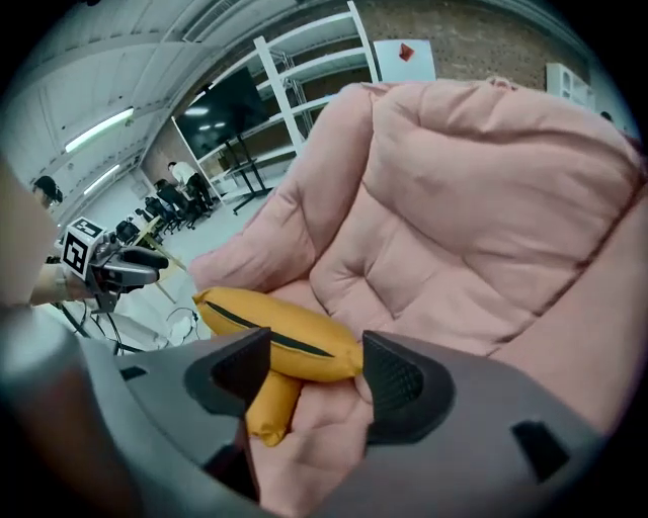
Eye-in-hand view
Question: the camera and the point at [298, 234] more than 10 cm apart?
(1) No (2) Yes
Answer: 2

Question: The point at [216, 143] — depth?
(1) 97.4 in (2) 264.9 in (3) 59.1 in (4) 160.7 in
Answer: 3

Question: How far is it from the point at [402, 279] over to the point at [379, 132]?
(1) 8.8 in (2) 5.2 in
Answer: 1

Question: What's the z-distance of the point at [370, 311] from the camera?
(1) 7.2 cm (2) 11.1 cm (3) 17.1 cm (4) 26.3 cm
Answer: 4

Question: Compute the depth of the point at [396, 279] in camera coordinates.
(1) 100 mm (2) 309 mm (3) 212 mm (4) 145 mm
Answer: 3

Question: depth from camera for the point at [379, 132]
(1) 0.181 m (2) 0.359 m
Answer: 1

